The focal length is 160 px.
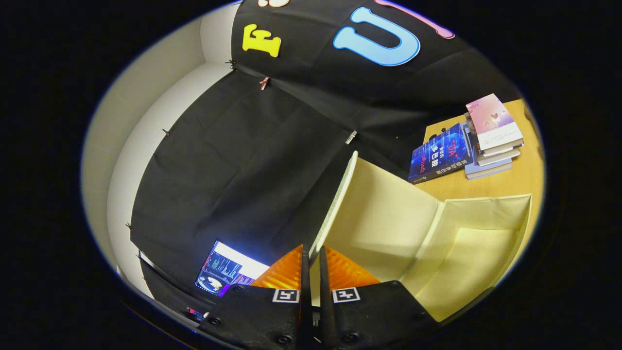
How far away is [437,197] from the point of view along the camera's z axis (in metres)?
0.394

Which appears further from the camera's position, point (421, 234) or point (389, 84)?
point (389, 84)

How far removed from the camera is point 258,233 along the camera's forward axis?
2.639 ft

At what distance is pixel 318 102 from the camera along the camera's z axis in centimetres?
89.3

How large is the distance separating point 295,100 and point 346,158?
0.550 meters

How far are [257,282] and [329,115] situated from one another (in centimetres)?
101.8

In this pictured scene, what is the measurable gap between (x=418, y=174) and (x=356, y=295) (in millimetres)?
545

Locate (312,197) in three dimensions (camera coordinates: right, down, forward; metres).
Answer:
(-0.021, 0.104, 0.879)

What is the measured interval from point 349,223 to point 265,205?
731mm

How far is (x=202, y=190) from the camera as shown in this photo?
0.754 metres

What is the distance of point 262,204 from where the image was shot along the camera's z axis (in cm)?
82.1

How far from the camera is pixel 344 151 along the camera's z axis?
93.2 cm

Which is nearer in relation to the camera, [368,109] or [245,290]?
[245,290]

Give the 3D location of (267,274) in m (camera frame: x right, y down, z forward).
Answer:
(-0.033, 0.073, 0.088)

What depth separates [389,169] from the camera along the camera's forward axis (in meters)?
0.936

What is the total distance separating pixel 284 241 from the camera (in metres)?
0.832

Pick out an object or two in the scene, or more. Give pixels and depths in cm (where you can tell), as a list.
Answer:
- cream storage box (466, 243)
- box lid (379, 214): 18.1 cm

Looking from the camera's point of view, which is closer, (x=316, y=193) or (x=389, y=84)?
(x=389, y=84)
